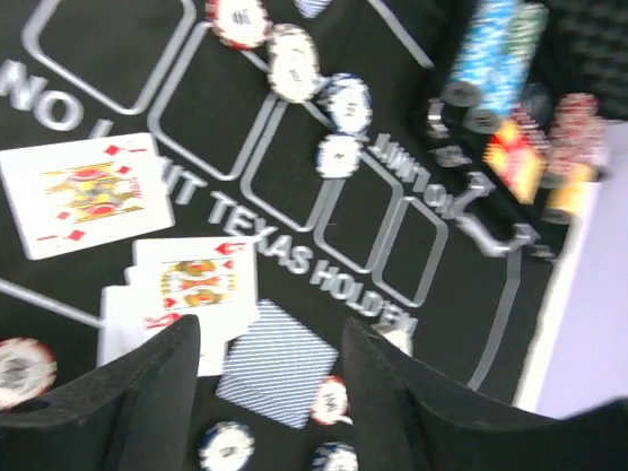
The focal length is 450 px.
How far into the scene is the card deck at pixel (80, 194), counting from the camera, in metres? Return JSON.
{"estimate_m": 0.268}
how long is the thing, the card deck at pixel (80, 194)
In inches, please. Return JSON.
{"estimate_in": 3.5}
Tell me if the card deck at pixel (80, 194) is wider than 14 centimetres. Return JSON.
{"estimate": false}
